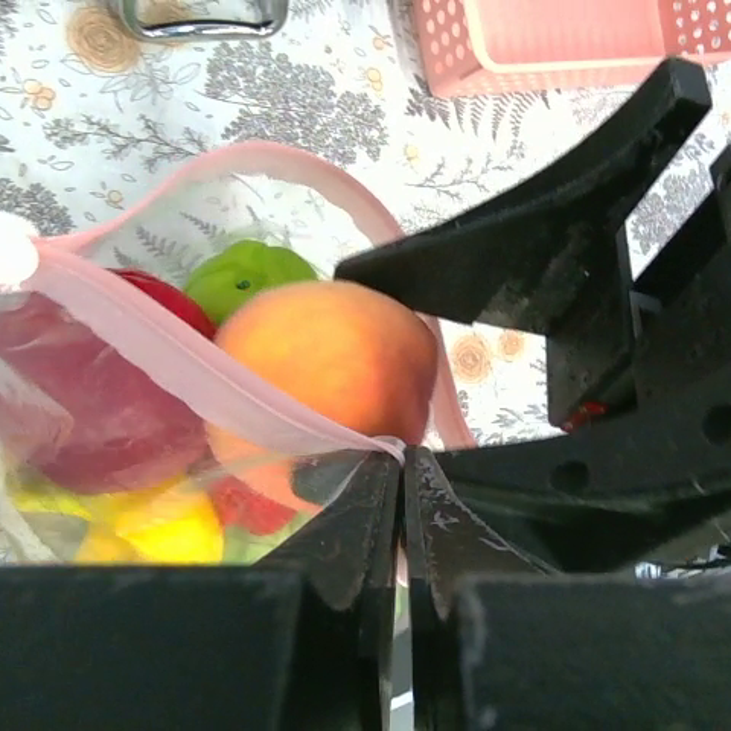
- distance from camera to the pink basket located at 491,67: 42.6 centimeters
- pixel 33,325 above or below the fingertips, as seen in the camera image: above
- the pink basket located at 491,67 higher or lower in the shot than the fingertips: higher
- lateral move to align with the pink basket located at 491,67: right by 5.4 centimeters
